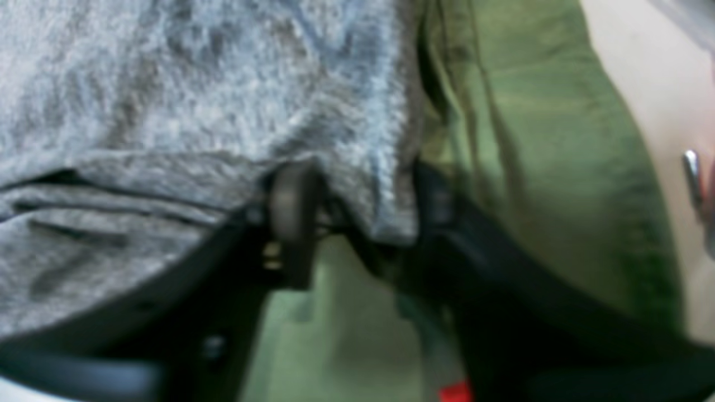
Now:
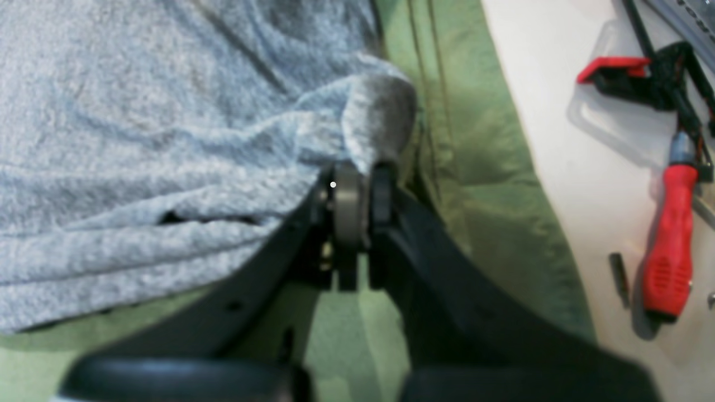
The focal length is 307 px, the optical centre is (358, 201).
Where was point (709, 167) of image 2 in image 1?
out of view
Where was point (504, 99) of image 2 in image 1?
out of view
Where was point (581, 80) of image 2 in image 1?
out of view
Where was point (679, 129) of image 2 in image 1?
out of view
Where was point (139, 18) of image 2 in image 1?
out of view
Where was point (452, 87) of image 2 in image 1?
out of view
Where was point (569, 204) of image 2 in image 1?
[637, 86]
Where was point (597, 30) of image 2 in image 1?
out of view
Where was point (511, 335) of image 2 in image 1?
on the gripper
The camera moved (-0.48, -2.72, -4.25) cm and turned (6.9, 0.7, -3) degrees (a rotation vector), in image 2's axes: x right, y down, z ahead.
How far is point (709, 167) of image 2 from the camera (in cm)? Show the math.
Same point in image 1: out of view, so can't triangulate
Estimated depth ≈ 16.5 cm
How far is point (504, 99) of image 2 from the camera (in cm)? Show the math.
Same point in image 1: out of view, so can't triangulate
Estimated depth ≈ 18.5 cm
